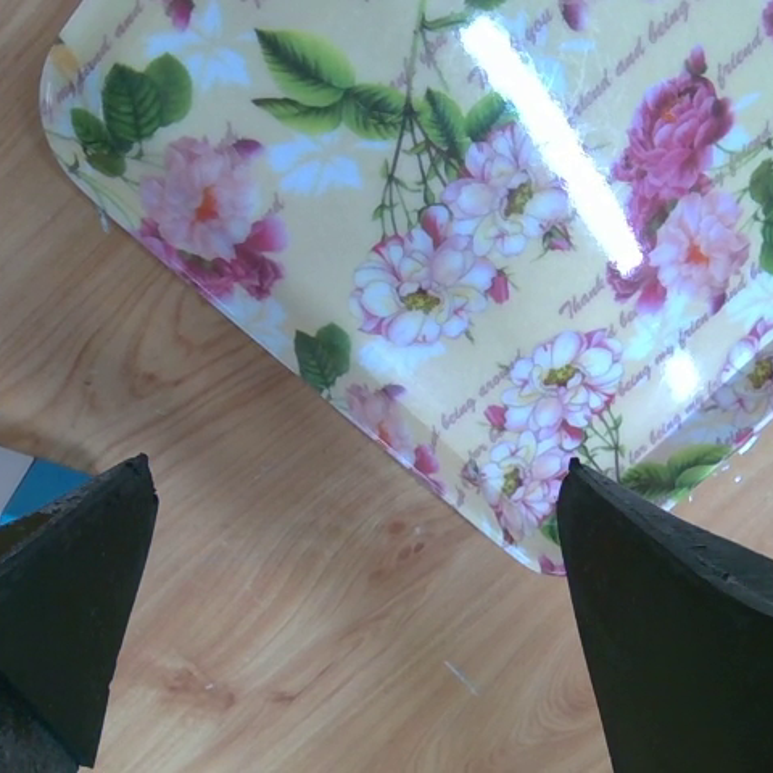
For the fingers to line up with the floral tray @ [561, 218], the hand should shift 5.7 cm to the right.
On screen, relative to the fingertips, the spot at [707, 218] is higher.
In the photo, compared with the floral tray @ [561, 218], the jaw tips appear lower.
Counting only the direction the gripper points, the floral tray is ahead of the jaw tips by 8.0 cm.
